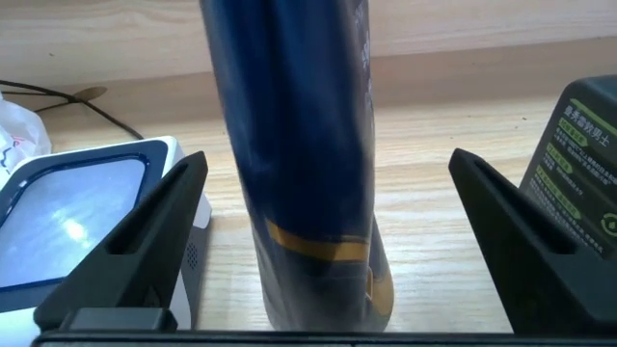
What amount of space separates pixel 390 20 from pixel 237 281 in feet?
1.15

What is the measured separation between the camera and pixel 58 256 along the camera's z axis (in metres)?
0.14

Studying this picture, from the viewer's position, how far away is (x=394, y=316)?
0.527 ft

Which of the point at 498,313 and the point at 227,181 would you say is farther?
the point at 227,181

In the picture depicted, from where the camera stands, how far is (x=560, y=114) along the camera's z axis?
0.429 ft

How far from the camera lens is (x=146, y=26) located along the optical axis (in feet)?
1.34

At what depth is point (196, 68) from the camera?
0.44m

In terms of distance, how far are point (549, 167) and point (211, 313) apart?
182 millimetres

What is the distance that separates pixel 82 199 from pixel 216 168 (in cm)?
12.1

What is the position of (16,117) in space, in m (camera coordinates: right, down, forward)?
(-0.268, -0.053, 0.291)

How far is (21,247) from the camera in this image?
141mm

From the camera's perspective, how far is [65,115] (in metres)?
0.39

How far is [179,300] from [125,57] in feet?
1.35

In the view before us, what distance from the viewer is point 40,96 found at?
0.44 meters

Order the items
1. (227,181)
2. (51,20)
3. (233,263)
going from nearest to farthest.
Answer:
(233,263) < (227,181) < (51,20)

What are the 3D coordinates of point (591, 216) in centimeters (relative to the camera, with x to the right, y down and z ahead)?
(10.8, 1.6, 11.9)

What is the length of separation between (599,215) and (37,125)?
1.412 ft

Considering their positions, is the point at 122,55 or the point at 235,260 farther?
the point at 122,55

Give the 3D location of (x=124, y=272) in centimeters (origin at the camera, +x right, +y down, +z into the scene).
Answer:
(-4.0, 2.2, 6.9)

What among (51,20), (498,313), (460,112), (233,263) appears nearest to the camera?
(498,313)

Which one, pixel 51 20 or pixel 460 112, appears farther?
pixel 51 20

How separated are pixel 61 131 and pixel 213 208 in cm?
26.1

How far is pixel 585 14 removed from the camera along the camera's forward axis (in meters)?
0.37
